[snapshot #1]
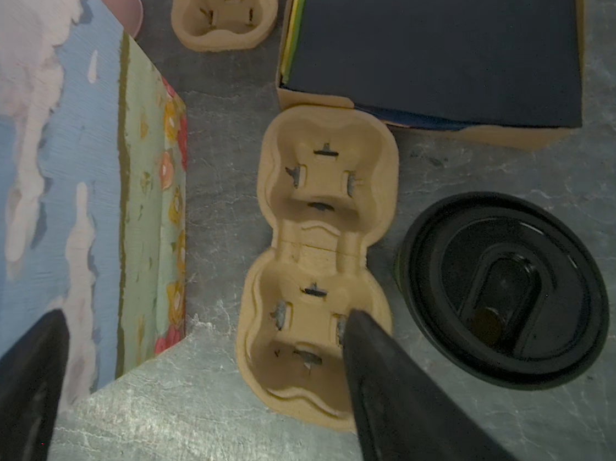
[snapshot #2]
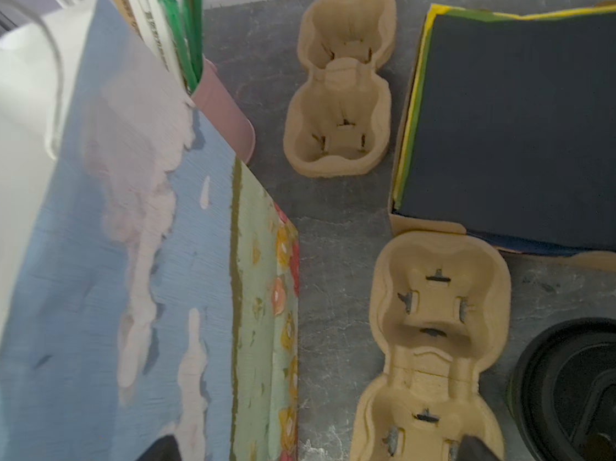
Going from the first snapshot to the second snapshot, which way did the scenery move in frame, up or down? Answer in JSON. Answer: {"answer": "down"}
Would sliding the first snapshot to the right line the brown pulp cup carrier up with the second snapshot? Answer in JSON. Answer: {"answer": "yes"}
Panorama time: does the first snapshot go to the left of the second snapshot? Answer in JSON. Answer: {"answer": "no"}
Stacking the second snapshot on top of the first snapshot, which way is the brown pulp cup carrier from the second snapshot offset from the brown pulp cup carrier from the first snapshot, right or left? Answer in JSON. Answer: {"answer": "right"}
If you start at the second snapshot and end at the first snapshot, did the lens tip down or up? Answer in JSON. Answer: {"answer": "down"}
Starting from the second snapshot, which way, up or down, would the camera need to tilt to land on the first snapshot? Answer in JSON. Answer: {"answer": "down"}
